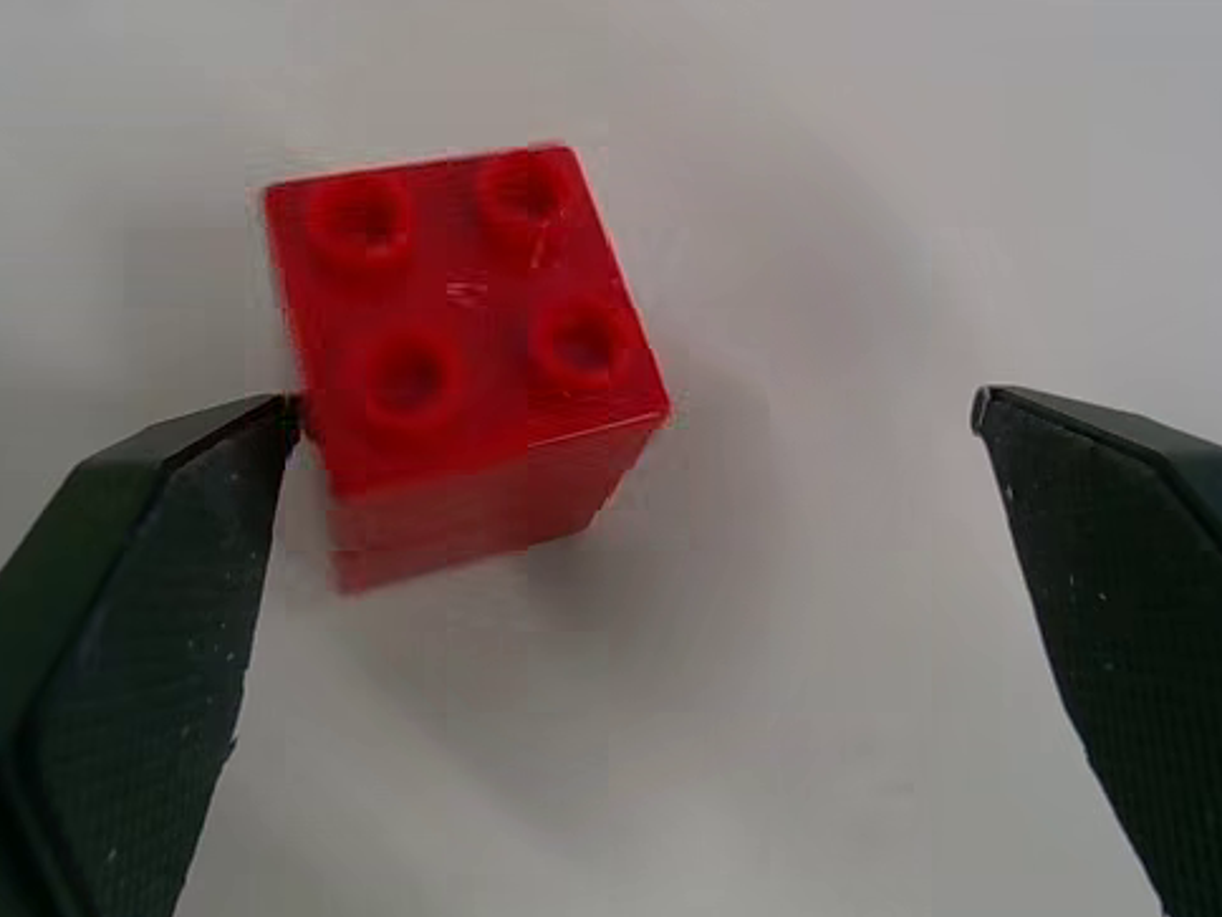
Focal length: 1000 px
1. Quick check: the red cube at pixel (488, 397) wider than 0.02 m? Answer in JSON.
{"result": true}
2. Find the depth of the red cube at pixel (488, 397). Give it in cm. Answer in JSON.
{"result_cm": 9.5}
